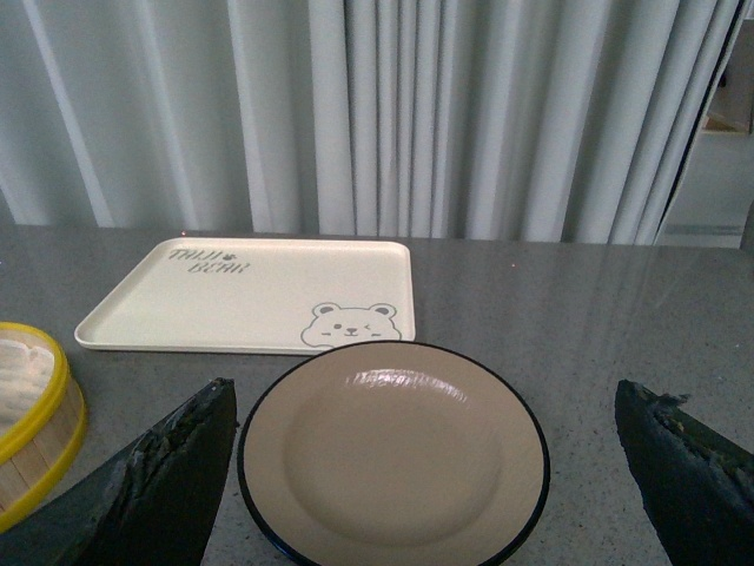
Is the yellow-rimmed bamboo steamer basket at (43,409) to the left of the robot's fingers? Yes
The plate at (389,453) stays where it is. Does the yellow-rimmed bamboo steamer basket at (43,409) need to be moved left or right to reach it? right
